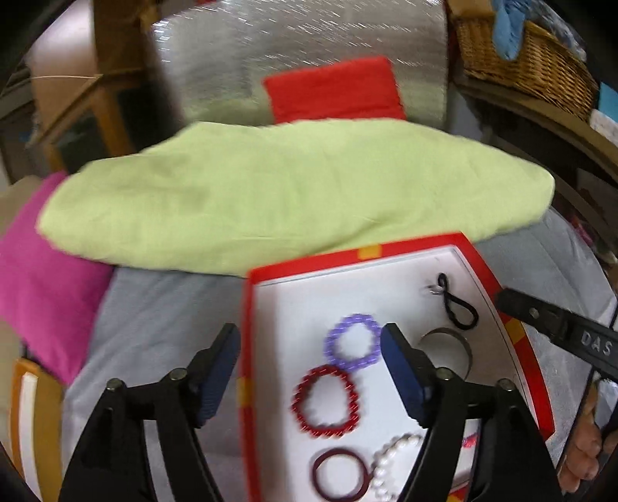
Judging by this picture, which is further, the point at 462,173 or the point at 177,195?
the point at 462,173

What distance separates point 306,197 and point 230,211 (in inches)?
3.52

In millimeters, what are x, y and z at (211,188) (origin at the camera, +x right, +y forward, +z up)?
(-125, 275, 98)

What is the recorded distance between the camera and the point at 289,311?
0.810 ft

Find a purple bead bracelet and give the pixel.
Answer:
[352,342]

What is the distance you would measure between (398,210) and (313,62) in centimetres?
63.2

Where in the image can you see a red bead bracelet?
[328,402]

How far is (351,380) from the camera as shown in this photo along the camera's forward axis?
0.183m

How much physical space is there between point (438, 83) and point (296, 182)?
29.28 inches

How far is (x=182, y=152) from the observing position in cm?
37.1

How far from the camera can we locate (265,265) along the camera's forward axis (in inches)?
10.59

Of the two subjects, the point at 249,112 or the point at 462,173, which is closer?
the point at 462,173

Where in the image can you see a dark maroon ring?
(340, 479)

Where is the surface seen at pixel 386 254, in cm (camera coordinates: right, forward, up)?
(9.1, 26.6, 1.2)

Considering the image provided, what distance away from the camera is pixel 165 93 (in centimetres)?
54.2

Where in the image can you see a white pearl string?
(387, 460)

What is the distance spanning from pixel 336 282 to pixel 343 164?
0.154 m

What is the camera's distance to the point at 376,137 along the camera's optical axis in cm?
32.8

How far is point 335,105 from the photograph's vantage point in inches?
22.63

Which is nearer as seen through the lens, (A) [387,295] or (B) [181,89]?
(A) [387,295]

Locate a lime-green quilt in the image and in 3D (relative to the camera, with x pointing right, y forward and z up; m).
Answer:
(294,185), at (-0.017, 0.274, 0.095)

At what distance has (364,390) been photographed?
17.8cm
